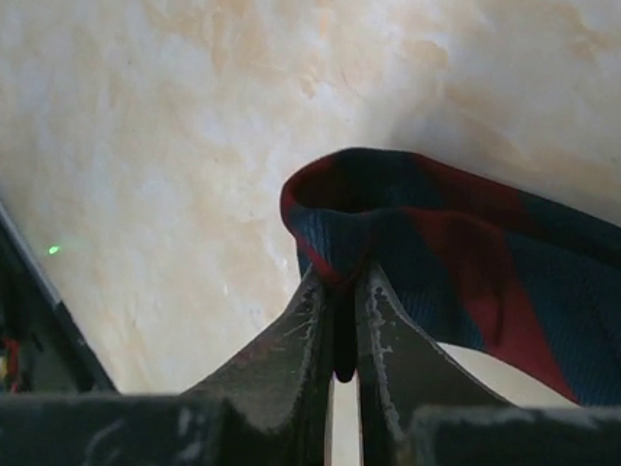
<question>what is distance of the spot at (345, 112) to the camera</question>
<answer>18.4 cm</answer>
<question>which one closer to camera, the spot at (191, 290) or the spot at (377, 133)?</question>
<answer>the spot at (377, 133)</answer>
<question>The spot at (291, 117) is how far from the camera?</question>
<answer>20.1 cm</answer>
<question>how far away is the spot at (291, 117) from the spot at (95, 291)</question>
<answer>17.9 cm</answer>
